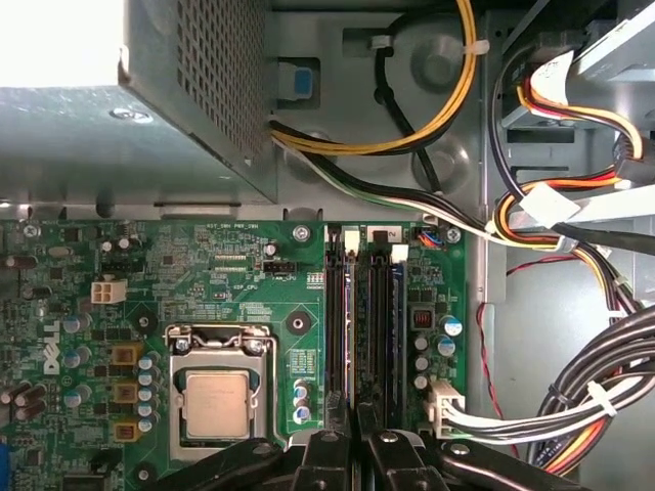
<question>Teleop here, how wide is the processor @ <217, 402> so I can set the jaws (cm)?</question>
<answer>About 3 cm, judging by the image.</answer>
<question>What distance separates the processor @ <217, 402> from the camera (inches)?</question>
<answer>That's 7 in.</answer>
